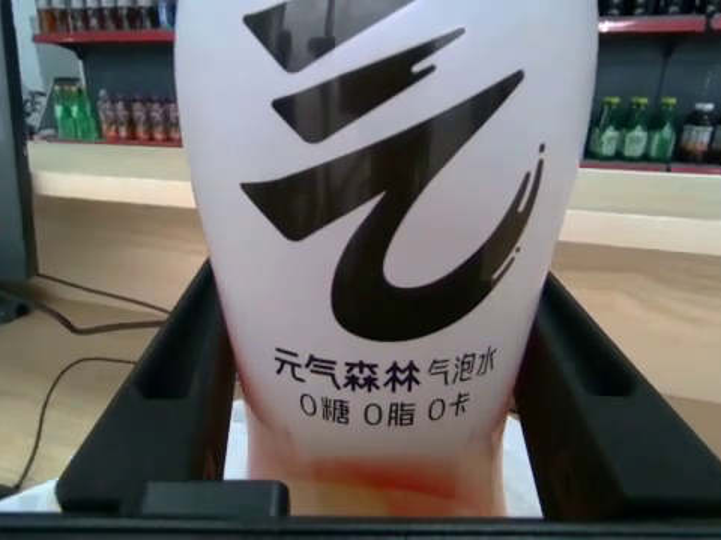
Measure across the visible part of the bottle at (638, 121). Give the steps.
Physical size ≈ 19.6 cm
Opposite edges: (631, 159), (643, 97)
Apparent size = √((643 − 631)² + (159 − 97)²) = 63 px
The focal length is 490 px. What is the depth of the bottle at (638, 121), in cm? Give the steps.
Depth = focal length × physical size ÷ apparent size = 490 × 19.6 ÷ 63 = 152.4 cm
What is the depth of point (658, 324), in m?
0.396
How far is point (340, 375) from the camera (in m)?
0.077
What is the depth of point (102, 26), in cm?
171.3
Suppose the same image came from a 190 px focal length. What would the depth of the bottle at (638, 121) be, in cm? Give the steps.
Depth = focal length × physical size ÷ apparent size = 190 × 19.6 ÷ 63 = 59.1 cm
